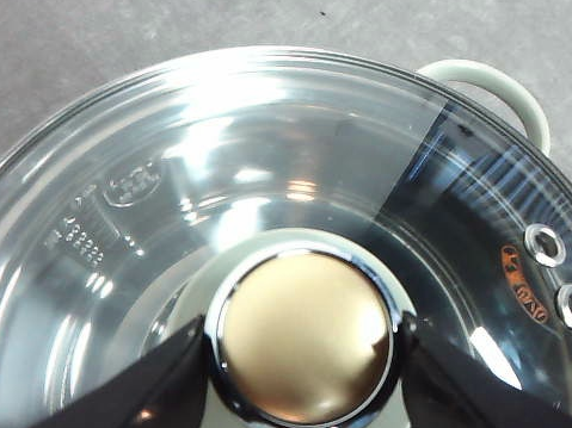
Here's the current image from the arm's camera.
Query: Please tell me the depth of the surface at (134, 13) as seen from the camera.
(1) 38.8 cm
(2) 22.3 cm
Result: 1
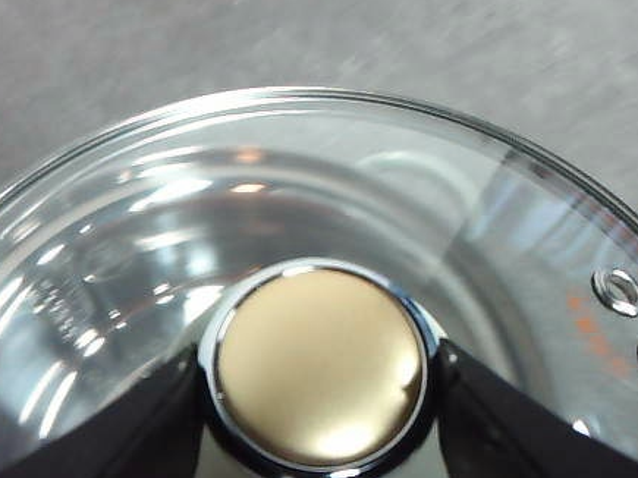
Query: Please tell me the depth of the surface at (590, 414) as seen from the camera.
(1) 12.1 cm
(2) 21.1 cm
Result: 2
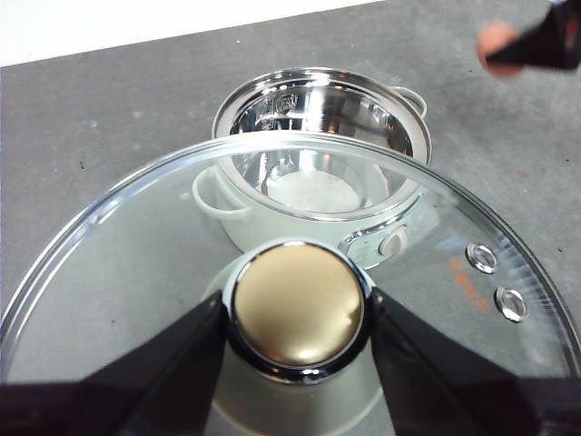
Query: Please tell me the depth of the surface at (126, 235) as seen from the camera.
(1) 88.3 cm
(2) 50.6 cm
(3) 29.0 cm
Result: 2
